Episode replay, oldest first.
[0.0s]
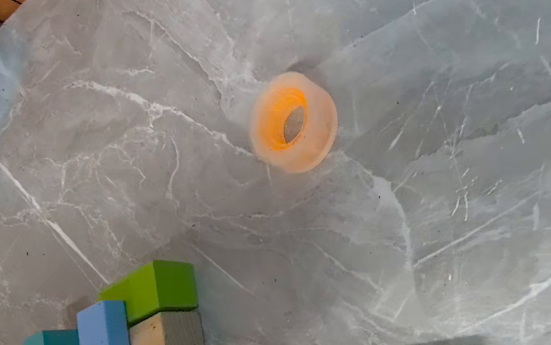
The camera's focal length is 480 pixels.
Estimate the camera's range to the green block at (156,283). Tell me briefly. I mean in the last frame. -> The depth of the green block at (156,283) is 318mm.
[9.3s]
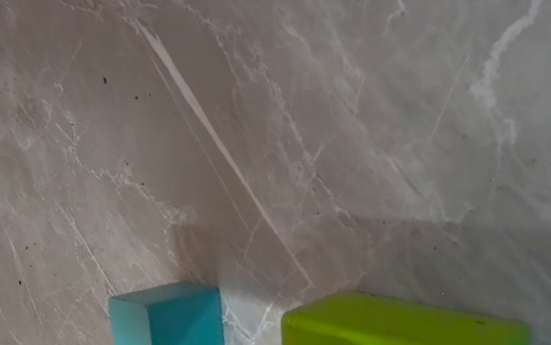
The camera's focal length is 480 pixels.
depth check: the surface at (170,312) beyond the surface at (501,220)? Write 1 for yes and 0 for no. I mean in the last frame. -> 1
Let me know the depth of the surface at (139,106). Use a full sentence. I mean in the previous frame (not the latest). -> The camera sees the surface at (139,106) at a depth of 420mm.
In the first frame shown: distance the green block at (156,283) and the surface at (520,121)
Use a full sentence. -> As the crow flies, the green block at (156,283) to the surface at (520,121) is 233mm.
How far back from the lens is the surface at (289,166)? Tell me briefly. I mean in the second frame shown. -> The surface at (289,166) appears at a camera distance of 170mm.
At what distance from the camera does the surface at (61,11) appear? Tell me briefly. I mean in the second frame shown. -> The scene depth at the surface at (61,11) is 288mm.
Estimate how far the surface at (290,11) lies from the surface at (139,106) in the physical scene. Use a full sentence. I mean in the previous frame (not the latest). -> The distance from the surface at (139,106) to the surface at (290,11) is 153mm.
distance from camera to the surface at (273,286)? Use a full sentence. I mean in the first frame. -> The camera sees the surface at (273,286) at a depth of 292mm.
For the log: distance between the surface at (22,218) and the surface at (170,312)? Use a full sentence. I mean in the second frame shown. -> From the surface at (22,218) to the surface at (170,312) it is 204mm.
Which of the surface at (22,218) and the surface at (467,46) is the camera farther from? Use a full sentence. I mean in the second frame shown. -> In terms of distance to the camera, between the surface at (22,218) and the surface at (467,46) the larger belongs to the surface at (22,218).
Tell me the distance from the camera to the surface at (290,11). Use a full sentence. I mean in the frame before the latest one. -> From where the picture was taken, the surface at (290,11) is about 329mm away.
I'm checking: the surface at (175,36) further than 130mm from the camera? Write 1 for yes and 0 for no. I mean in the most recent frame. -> 1
